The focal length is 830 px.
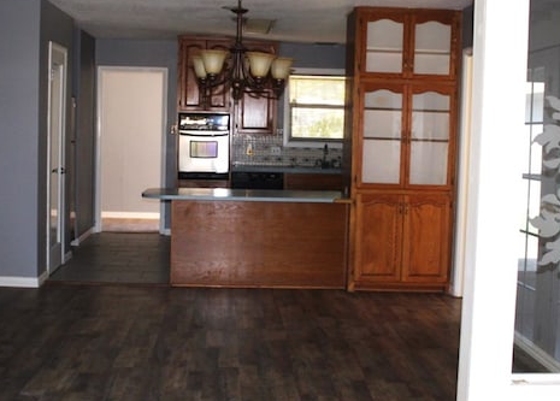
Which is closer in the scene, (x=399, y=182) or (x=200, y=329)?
(x=200, y=329)

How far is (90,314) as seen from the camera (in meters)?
5.96

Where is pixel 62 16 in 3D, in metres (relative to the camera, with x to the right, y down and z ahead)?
(-2.02, -1.71, 7.67)

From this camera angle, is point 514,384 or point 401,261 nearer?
point 514,384

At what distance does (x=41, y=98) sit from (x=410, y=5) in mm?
3155

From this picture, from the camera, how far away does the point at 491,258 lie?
2979mm

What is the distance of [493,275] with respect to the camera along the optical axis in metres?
2.99

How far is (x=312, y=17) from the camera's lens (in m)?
7.65

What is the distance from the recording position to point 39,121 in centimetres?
684

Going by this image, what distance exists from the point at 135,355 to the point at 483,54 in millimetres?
2917

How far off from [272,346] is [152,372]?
0.91m

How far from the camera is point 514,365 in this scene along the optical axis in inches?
123

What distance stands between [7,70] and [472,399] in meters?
5.07

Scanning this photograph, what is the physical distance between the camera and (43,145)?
23.2 ft

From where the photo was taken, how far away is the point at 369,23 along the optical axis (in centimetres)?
694

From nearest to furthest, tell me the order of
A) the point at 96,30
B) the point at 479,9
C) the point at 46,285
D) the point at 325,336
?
the point at 479,9 → the point at 325,336 → the point at 46,285 → the point at 96,30

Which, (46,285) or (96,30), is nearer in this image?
(46,285)

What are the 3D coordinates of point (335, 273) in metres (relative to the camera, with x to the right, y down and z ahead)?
(0.48, 0.64, 7.16)

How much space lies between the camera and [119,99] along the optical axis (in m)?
11.3

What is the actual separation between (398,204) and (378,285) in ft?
2.40

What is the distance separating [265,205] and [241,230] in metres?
0.30

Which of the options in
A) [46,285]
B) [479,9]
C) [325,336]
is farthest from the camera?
[46,285]

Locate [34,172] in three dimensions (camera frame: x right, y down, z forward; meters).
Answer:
(-2.03, -0.23, 6.85)
